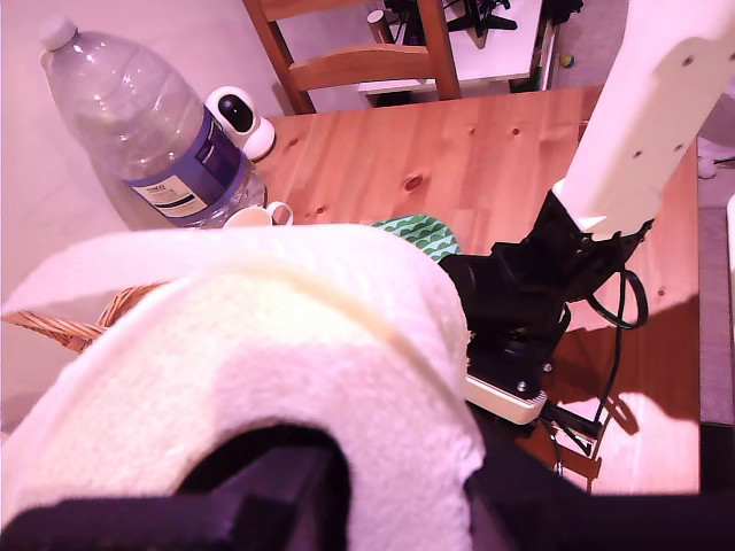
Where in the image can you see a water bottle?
(148, 127)

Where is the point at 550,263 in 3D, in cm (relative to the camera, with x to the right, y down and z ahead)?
(13.4, -1.4, 39.9)

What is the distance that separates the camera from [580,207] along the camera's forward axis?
359 mm

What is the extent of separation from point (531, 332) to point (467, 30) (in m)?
1.198

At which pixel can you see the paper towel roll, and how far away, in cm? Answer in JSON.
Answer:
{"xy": [230, 369], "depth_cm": 9.2}

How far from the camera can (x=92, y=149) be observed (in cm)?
66.2

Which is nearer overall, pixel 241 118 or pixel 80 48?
pixel 80 48

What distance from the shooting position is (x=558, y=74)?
166.3 cm

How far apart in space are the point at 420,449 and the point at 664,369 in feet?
1.643

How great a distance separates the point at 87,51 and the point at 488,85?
99.3cm

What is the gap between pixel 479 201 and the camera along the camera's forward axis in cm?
68.2

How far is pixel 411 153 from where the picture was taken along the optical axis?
30.20 inches

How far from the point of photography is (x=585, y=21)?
1749 mm

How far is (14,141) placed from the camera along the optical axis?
24.40 inches

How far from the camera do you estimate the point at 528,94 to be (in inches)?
29.19

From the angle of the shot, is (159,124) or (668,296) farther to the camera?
(159,124)

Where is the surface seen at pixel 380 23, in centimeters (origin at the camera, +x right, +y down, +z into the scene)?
(1.2, -56.5, 114.1)

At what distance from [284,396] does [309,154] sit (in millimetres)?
793

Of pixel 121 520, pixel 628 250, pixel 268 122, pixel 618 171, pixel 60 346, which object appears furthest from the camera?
pixel 268 122
